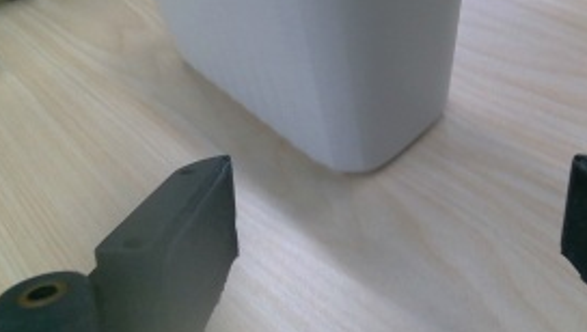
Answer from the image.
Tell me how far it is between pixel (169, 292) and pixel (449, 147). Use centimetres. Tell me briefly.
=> In the real scene, pixel (169, 292) and pixel (449, 147) are separated by 14.8 cm, point to point.
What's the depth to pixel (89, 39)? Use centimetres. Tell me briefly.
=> From the lens, pixel (89, 39) is about 29.0 cm away.
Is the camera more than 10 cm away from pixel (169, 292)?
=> no
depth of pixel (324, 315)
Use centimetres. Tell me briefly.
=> Pixel (324, 315) sits 15.6 cm from the camera.
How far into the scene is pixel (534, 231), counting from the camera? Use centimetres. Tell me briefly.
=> Pixel (534, 231) sits 15.9 cm from the camera.
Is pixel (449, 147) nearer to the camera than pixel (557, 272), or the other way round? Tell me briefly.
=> Of pixel (557, 272) and pixel (449, 147), the shallower in depth is pixel (557, 272).
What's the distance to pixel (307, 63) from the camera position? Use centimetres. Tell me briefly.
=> Pixel (307, 63) is at a depth of 14.5 cm.
